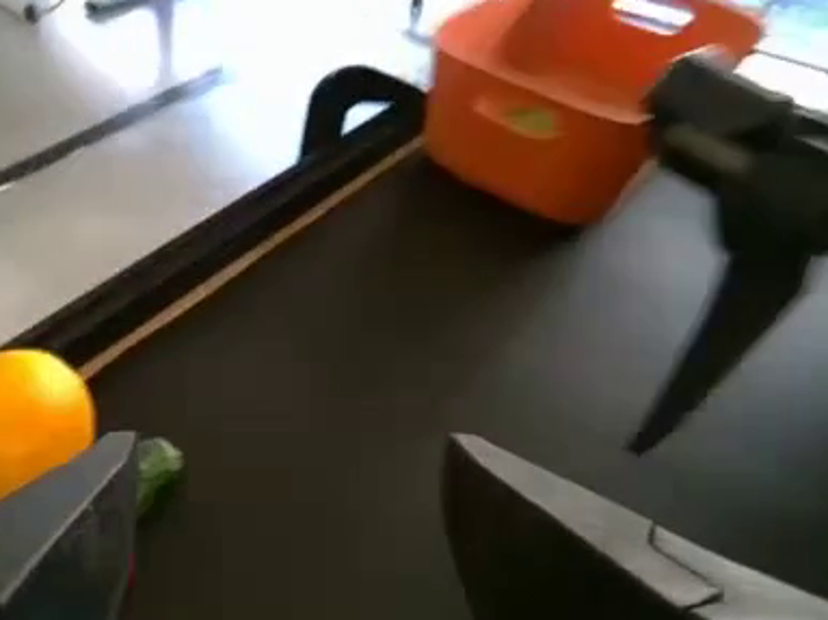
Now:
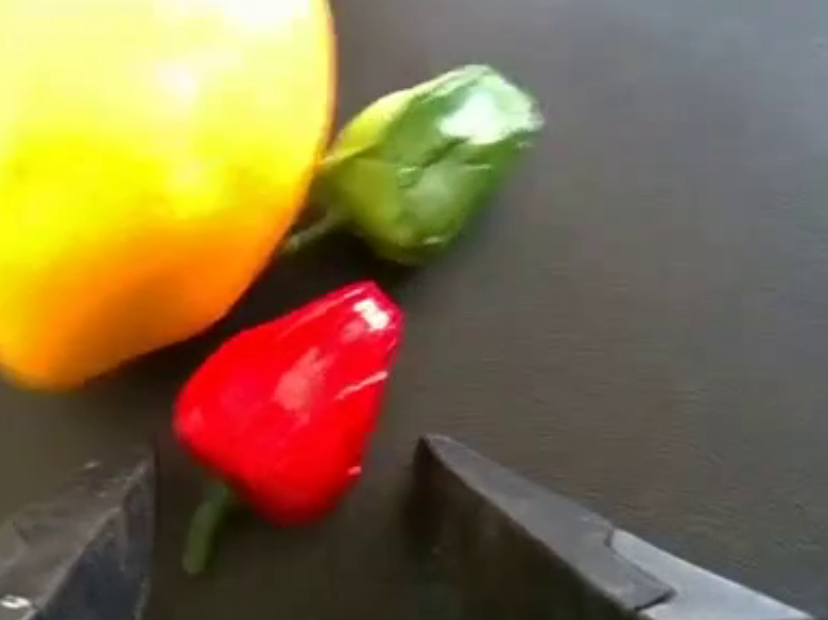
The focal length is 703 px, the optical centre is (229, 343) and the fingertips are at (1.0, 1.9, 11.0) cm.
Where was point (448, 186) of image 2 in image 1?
[140, 489]
